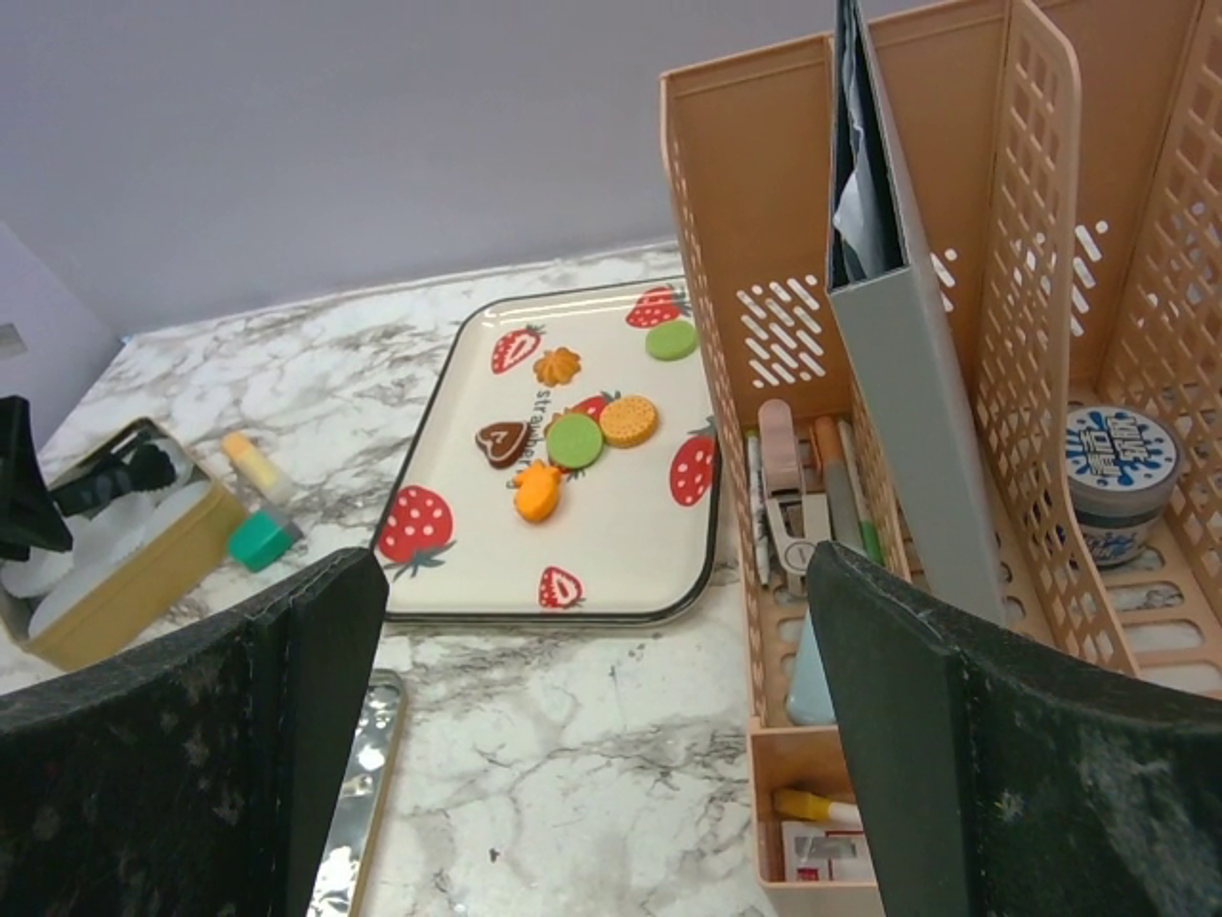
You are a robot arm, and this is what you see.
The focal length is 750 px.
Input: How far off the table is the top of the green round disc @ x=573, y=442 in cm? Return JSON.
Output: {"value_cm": 1.5}
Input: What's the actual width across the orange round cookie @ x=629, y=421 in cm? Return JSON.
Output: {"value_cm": 4.6}
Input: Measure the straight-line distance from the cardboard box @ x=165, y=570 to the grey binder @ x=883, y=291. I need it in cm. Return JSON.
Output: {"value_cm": 61.0}
